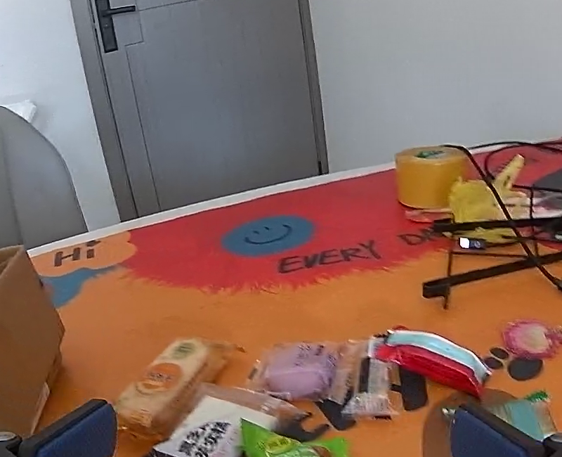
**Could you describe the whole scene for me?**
A brightly painted table in orange and red holds several small wrapped packages, a roll of yellow tape, some black cables and part of a cardboard box. The tabletop has lettering and a smiley face on it. Behind it are a closed door, pale walls and part of a chair.

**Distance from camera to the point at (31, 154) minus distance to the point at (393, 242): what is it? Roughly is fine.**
481 millimetres.

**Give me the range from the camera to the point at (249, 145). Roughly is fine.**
2093 millimetres.

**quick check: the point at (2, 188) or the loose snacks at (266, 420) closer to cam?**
The loose snacks at (266, 420).

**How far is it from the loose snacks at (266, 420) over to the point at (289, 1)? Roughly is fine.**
1923 millimetres.

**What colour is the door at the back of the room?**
The door is grey.

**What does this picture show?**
It shows a colourful tabletop scattered with small packaged items, with a door in the background.

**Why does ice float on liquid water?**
Ice floats because it is less dense than liquid water.

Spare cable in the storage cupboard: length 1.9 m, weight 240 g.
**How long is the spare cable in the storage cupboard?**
1.9 m

